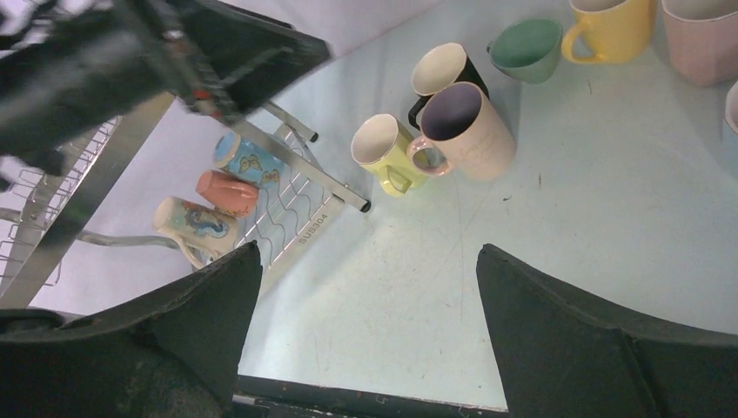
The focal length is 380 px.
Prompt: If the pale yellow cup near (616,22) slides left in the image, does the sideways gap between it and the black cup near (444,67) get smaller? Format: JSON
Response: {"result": "yes"}

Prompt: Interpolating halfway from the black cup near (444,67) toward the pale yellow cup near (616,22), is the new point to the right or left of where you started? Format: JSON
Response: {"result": "right"}

